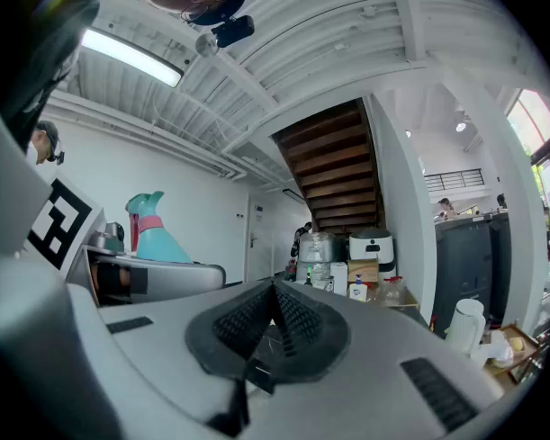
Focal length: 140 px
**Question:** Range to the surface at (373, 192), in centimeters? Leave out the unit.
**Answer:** 195.2

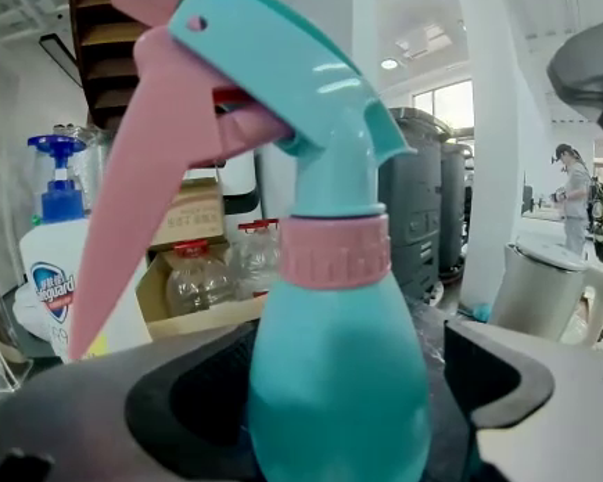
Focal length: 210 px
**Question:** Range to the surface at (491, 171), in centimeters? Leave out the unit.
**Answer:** 73.4

